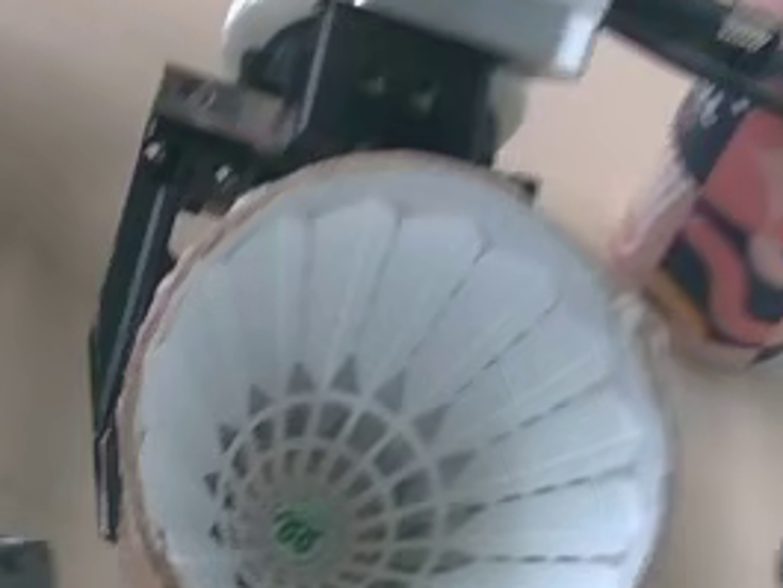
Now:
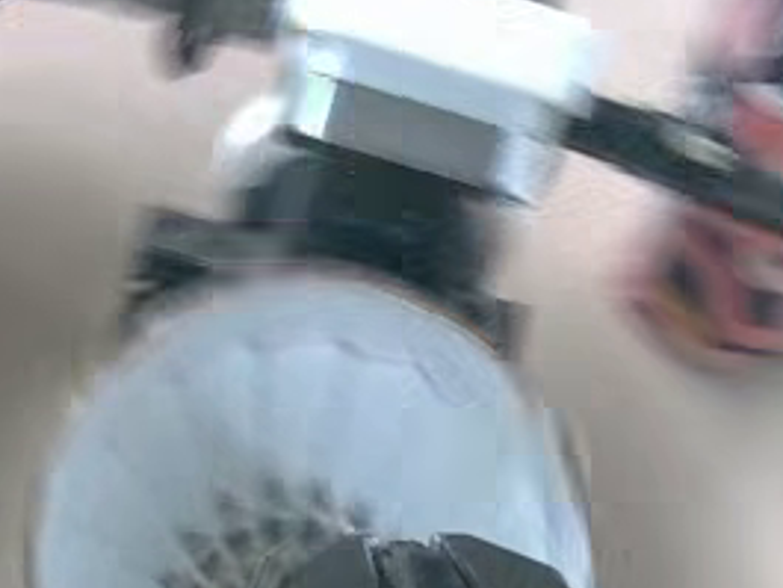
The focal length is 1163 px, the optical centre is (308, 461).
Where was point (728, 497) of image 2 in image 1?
[718, 492]
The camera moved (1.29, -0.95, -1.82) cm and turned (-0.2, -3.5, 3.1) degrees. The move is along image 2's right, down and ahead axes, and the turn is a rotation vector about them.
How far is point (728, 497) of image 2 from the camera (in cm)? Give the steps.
In image 1: (718, 492)
Lens distortion: small
With the camera's turn undone = (718, 492) rotated by (0.2, 3.5, -3.1) degrees = (801, 464)
Shift in x = 801 - 728 = 73 px
Pixels from centre = 801 - 308 = 493 px
Depth = (focal length · move right - pixels from centre · move ahead) / shift = (1163 · 1.29 - 493 · (-1.82)) / 73 = (1500.27 - (-897.26)) / 73 = 2397.53 / 73 = 32.8 cm
